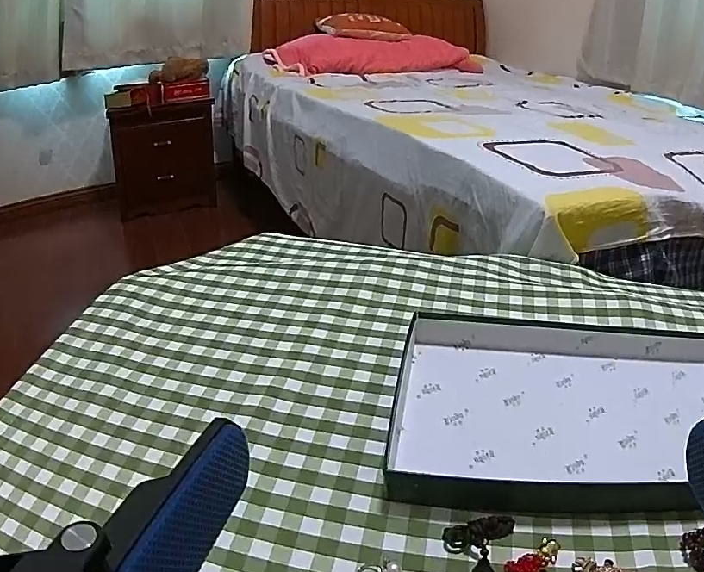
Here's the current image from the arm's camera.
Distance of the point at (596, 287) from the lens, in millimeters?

Around 664 millimeters.

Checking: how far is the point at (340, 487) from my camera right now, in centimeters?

Close to 37.4 centimeters.

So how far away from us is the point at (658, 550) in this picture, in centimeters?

It's 29.1 centimeters away.

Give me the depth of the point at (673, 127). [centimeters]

That's 140.4 centimeters.

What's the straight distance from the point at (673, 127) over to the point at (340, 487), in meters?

1.587 meters or so.

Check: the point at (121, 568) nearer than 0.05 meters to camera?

No

